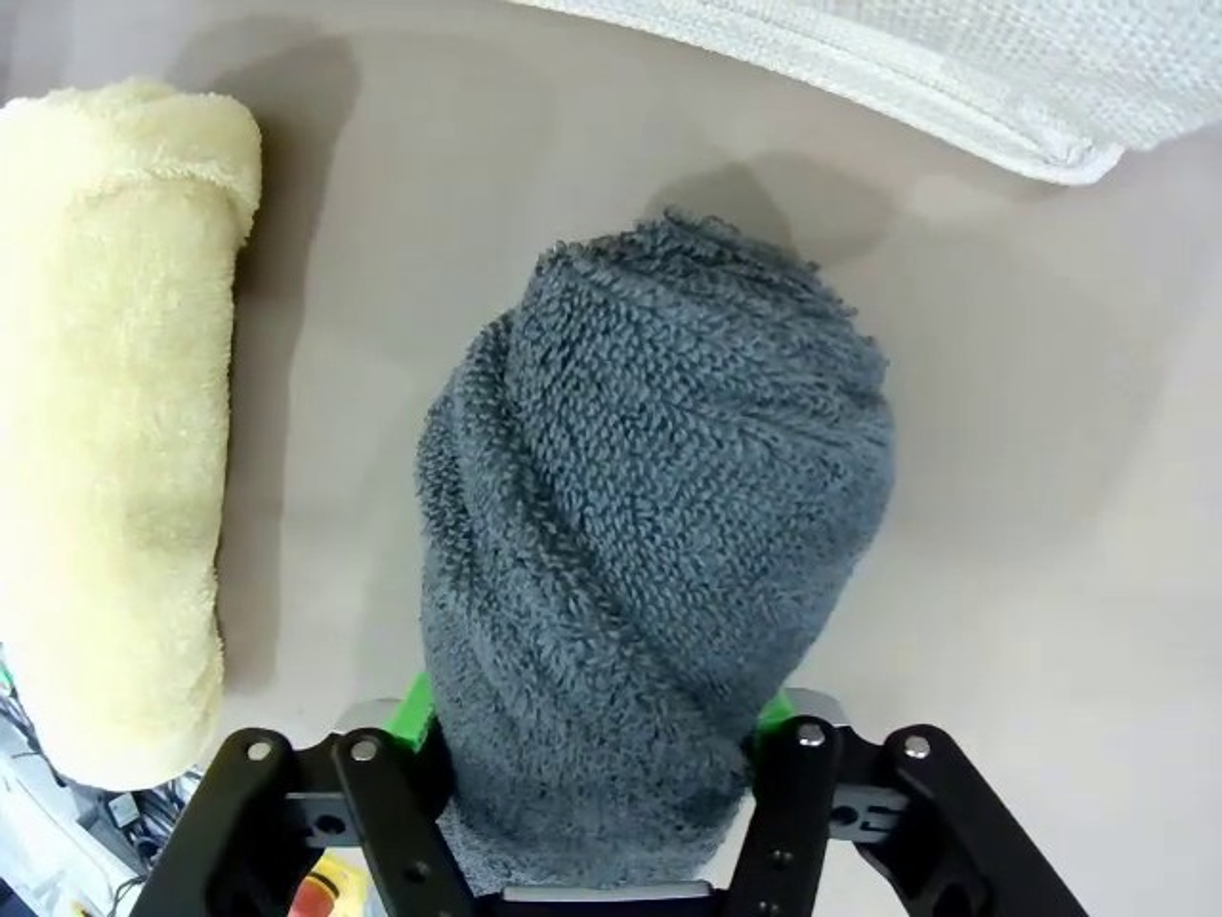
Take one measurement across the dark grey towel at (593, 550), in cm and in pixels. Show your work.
Real size ≈ 6.6 cm
Opposite edges: (417, 463), (802, 655)
Apparent size = √((802 − 417)² + (655 − 463)²) = 430 px
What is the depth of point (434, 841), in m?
0.079
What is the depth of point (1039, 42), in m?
0.063
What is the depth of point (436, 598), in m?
0.102
